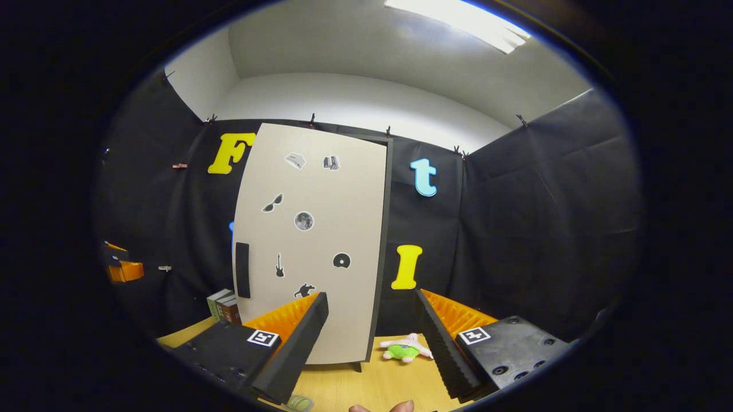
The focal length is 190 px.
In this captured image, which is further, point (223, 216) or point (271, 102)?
point (271, 102)

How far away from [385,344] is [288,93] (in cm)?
176.8

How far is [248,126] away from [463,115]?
1845mm

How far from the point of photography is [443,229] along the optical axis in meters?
1.071

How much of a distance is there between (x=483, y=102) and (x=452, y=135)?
989 millimetres

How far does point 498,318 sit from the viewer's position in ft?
1.874

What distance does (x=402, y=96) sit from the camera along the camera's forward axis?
1.320 meters

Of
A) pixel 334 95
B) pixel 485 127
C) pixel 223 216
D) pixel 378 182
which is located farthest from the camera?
pixel 485 127

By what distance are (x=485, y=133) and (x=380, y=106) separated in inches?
45.67

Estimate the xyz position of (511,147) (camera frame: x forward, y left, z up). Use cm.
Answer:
(69.8, -76.4, 37.3)

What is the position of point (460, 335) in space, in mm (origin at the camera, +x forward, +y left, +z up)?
(63, -47, -72)

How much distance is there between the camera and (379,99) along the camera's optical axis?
1246mm

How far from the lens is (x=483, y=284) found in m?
0.774

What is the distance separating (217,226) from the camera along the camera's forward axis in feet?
2.109

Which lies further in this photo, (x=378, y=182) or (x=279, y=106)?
(x=279, y=106)

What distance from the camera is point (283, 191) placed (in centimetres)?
37.5

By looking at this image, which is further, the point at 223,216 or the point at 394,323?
the point at 394,323

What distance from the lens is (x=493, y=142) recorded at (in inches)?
32.99

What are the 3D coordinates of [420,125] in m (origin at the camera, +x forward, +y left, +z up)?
(1.244, -0.411, 0.747)

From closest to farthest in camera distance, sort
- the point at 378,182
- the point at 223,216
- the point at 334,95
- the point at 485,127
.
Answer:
the point at 378,182
the point at 223,216
the point at 334,95
the point at 485,127

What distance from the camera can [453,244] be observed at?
1073mm

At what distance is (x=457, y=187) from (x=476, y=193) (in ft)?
0.559

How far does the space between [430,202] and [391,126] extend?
0.667 meters
